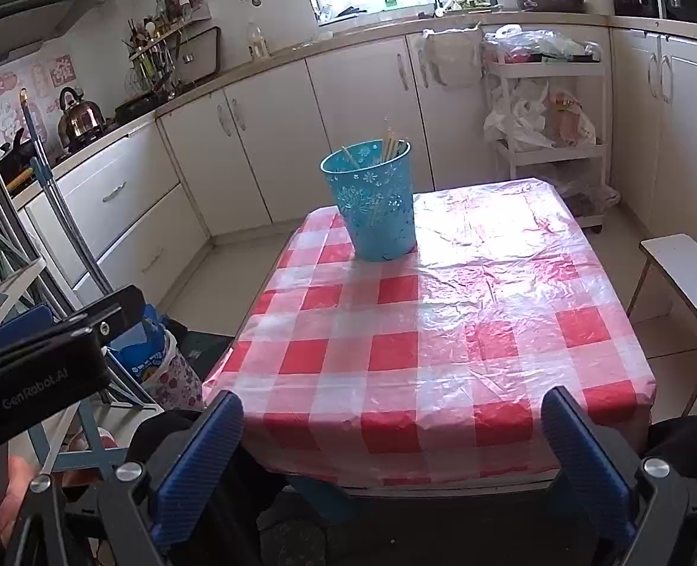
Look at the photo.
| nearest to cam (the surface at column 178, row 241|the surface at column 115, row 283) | surface at column 115, row 283 |
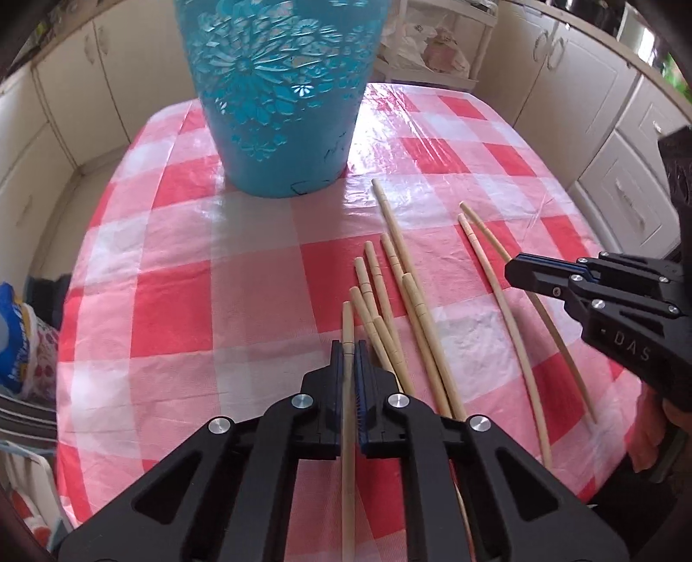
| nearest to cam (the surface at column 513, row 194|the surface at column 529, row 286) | surface at column 529, row 286 |
